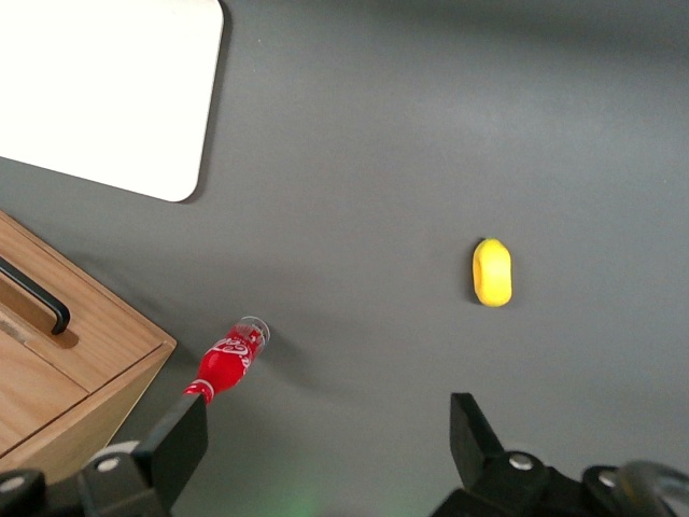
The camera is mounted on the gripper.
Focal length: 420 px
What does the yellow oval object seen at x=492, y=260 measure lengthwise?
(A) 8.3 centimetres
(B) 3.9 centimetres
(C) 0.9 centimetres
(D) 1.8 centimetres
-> (A)
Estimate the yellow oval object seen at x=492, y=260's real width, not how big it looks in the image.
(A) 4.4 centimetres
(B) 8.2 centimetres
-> (A)
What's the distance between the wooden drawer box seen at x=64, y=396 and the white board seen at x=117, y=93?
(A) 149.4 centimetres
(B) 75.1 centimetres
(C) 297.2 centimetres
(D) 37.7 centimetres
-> (D)
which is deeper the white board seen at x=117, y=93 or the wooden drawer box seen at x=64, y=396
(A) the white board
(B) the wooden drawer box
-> (A)
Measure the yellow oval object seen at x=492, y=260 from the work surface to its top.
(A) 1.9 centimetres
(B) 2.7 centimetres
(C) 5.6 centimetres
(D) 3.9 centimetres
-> (C)
